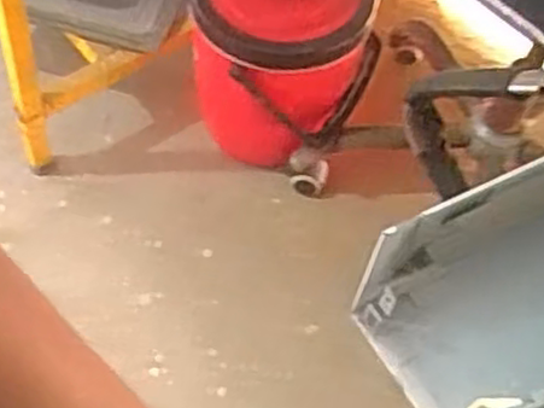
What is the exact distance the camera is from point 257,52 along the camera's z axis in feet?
3.592

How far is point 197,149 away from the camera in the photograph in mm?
1286

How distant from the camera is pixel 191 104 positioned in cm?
130.1

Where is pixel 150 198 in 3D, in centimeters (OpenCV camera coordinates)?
(-18.4, -0.8, 123.9)

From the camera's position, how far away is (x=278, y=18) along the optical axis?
1.121 metres

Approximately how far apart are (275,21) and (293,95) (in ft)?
0.334

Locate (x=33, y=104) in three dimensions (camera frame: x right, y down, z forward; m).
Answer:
(-0.327, -0.135, 1.120)

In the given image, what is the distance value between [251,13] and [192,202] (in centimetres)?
28.8

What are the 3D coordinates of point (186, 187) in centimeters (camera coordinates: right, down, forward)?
(-13.2, -2.4, 125.2)

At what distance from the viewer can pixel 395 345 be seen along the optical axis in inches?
14.33

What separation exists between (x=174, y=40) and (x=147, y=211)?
0.251 m

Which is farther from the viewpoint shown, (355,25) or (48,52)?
(48,52)

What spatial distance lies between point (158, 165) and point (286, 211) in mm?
218

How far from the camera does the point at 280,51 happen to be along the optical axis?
3.564 ft

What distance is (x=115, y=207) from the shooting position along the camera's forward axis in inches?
48.15

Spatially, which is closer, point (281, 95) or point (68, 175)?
point (281, 95)

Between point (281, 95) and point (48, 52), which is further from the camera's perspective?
point (48, 52)

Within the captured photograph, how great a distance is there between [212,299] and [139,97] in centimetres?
35.0

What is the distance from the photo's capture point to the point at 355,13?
1.125 meters

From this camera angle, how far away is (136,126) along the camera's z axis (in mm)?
1309

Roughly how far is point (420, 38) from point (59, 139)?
2.031ft
